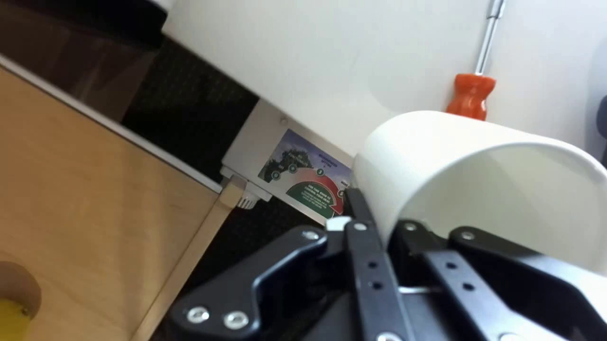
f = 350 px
Less than 20 cm between the lens and the sill located at 308,56? (yes/no)
no
From where the camera stands, is the cup located at 427,147 or point 553,229 closer?
the cup located at 427,147
Camera distance of point 399,252?
approximately 12.2 cm
Which has more distance from the camera: point 388,316 or point 510,49?
point 510,49
Compute the depth of point 456,273 in camera coordinates.
approximately 9.4 cm
From the camera, how far is point 225,226?
approximately 116.6 cm
